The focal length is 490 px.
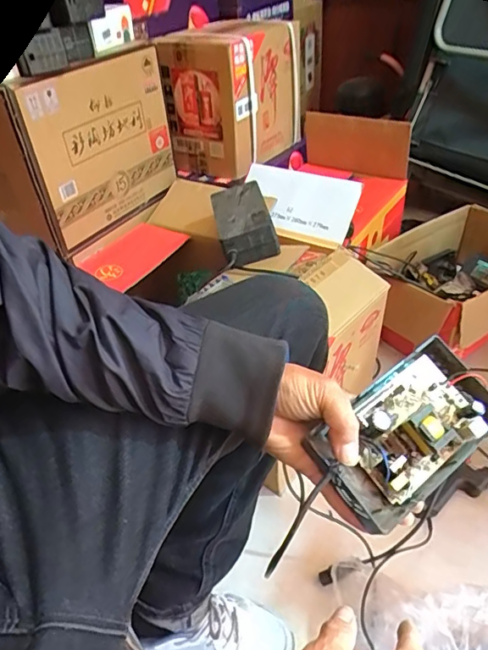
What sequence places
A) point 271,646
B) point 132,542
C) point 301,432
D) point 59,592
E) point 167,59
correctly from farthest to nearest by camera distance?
point 167,59 → point 271,646 → point 301,432 → point 132,542 → point 59,592

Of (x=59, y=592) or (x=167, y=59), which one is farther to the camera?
(x=167, y=59)

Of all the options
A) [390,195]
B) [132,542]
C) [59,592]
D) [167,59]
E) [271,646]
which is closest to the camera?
[59,592]

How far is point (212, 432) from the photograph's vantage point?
44.2 cm

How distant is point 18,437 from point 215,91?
844mm

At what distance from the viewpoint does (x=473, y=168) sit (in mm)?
1227

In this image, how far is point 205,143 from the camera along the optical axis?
1.110 m

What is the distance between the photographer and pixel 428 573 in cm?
77.0

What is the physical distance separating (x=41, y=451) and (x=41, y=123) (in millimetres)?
635

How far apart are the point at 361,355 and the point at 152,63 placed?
70.6 centimetres

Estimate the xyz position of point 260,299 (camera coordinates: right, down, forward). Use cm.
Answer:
(1.7, -2.7, 50.6)

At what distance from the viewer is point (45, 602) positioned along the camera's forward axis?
1.079ft

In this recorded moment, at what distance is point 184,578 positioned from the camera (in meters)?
0.573

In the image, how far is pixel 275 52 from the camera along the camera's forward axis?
3.501 ft

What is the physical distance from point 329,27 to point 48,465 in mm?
1647

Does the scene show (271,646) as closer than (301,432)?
No

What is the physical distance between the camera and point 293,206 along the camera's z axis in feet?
3.336

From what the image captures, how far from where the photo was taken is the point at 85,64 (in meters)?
0.868

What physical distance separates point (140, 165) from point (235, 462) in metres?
0.743

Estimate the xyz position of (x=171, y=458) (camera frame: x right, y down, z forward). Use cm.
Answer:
(-6.3, 11.6, 42.6)

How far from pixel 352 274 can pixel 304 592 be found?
20.31 inches

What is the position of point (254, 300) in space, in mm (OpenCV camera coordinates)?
(11, -25, 508)

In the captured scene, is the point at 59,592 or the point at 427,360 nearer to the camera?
the point at 59,592
